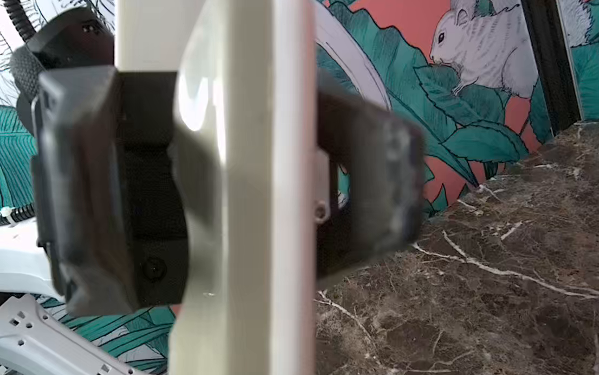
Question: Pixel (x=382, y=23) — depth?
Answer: 673 mm.

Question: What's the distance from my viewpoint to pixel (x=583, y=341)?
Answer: 404 mm.

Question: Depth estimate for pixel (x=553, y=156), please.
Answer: 695 mm.

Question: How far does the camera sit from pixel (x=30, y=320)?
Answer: 313 mm.

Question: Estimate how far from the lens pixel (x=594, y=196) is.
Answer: 572 mm.

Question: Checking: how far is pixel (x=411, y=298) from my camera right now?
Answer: 547 mm.

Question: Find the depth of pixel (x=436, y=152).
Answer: 751 mm.

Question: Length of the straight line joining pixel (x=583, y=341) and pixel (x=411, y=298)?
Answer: 184 mm.

